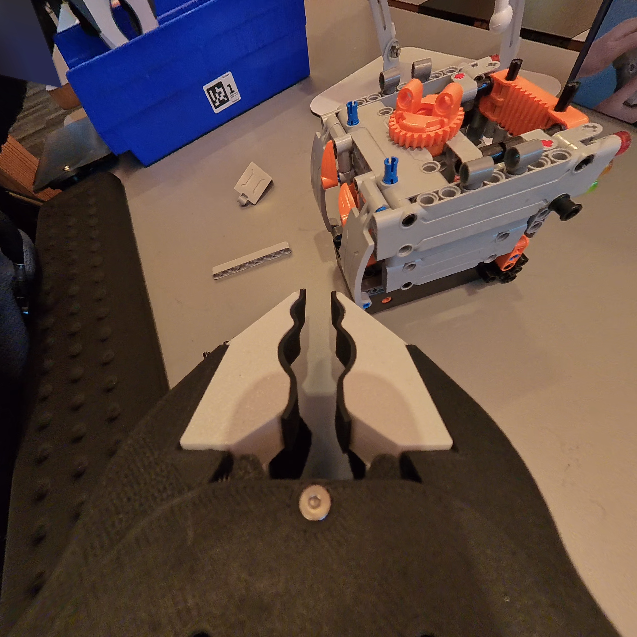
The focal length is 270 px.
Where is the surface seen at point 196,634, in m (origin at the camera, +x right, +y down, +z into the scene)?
(-0.017, 0.043, 0.036)

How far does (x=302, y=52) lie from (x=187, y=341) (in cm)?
40.6

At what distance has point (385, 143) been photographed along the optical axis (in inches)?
4.61

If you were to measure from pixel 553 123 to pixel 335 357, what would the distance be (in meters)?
0.152

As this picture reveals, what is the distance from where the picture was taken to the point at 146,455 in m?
0.060

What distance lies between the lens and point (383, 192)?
0.350ft

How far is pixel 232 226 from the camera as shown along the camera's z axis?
26.3cm

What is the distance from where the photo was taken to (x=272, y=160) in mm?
302

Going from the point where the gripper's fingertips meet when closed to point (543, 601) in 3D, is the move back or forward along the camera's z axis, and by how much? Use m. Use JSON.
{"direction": "back", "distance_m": 0.113}

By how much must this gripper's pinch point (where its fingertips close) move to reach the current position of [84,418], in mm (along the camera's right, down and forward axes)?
(-150, 79, 18)

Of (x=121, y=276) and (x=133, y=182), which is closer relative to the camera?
(x=121, y=276)

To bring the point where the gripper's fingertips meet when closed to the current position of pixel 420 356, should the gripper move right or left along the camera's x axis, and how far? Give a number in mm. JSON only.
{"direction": "right", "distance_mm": 34}

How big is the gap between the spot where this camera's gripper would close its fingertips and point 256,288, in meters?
0.086

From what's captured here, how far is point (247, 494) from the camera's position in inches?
1.99

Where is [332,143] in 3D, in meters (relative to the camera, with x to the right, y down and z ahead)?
(0.007, -0.084, 0.128)

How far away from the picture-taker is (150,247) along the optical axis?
273mm

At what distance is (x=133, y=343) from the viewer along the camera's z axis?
0.649 ft

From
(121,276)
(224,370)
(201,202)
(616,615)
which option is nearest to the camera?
(224,370)

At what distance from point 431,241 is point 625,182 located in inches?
8.13

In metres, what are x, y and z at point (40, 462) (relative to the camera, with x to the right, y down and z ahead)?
(-0.169, 0.088, 0.162)

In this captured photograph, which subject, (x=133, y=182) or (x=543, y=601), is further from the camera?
(x=133, y=182)

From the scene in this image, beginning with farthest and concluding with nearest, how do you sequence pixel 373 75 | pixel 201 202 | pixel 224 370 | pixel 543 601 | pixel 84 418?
pixel 373 75, pixel 201 202, pixel 84 418, pixel 224 370, pixel 543 601

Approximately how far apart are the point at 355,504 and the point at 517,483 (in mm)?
36

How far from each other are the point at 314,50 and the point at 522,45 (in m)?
0.288

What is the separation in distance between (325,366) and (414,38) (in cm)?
47.7

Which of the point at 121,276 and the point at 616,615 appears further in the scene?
the point at 121,276

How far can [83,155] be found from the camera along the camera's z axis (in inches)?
14.20
